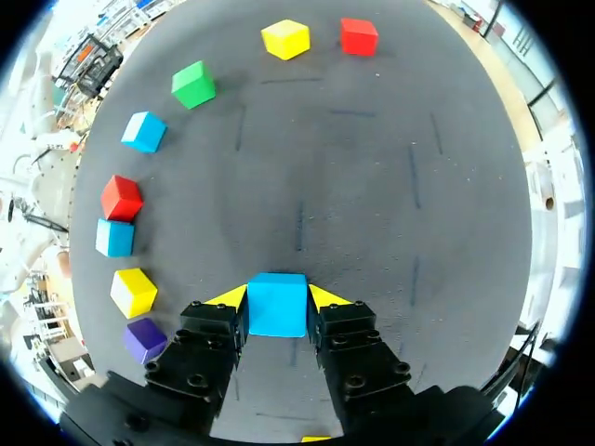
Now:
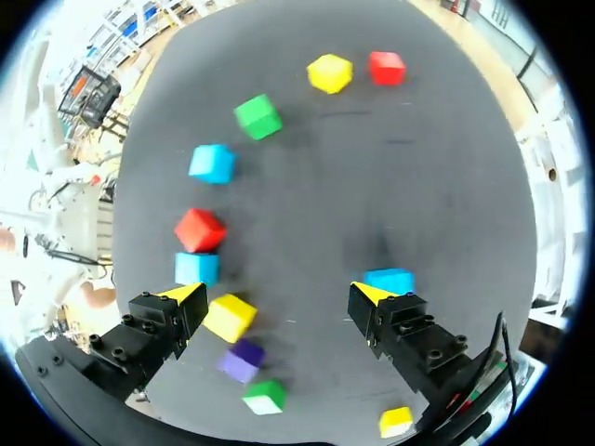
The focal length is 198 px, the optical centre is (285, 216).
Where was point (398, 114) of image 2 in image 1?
[359, 85]
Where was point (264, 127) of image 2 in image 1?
[197, 94]
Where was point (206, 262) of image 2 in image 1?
[119, 231]
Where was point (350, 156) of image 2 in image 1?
[281, 125]
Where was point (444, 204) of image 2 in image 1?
[406, 201]
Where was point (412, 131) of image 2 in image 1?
[374, 104]
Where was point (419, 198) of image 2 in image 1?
[368, 186]
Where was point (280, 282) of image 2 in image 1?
[180, 264]
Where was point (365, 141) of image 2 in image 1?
[306, 110]
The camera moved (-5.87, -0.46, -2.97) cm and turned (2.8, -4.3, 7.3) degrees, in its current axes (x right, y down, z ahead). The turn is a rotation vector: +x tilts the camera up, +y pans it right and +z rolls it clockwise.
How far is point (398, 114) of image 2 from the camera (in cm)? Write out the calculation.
Same point in image 1: (359, 85)
Lens distortion: too large to triangulate
Depth ≈ 15.6 cm
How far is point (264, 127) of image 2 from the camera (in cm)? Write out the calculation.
Same point in image 1: (197, 94)
Lens distortion: too large to triangulate
Depth ≈ 17.2 cm
